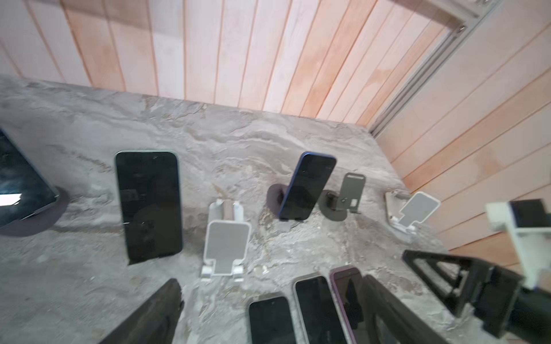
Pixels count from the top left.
In the camera image, does the phone fail to be on the gripper's right?
Yes
Should a hand pushing the phone toward the gripper rest on its right side, camera's view?
No
